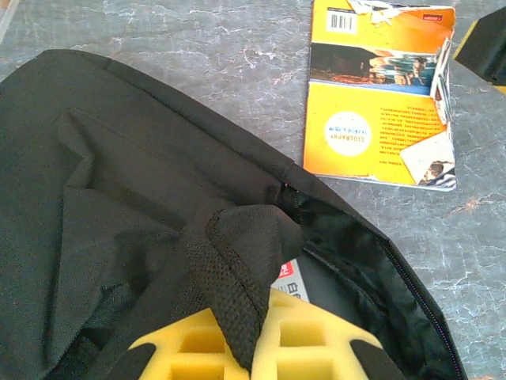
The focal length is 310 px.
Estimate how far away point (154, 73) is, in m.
0.346
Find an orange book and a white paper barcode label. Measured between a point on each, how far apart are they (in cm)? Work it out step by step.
Orange book: pixel (378, 122), depth ≈ 34.1 cm
White paper barcode label: pixel (341, 21), depth ≈ 36.0 cm
Gap across the image ≈ 12.6 cm
Depth gap = 36.0 - 34.1 = 1.9 cm
Distance = sqrt(gap across the image^2 + depth gap^2) = sqrt(12.6^2 + 1.9^2) = 12.7 cm
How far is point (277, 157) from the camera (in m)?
0.280
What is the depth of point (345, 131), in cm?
33.8
